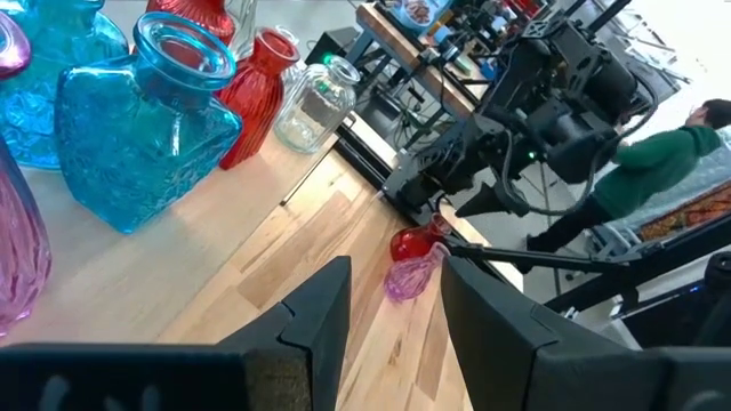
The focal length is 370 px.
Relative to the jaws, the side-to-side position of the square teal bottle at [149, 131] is twelve centimetres to the left.
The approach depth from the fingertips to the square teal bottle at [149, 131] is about nine centimetres.
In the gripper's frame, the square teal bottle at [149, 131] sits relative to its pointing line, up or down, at three centimetres up.
